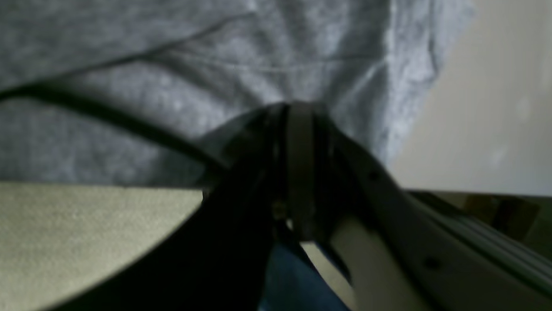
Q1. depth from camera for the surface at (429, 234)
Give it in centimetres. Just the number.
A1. 6.2

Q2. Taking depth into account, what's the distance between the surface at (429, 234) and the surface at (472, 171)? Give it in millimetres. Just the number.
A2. 152

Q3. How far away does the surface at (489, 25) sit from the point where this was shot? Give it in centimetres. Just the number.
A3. 13.5

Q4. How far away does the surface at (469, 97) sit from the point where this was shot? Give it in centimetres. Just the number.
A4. 15.1

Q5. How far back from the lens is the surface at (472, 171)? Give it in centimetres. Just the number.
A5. 18.5

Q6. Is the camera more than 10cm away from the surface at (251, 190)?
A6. No

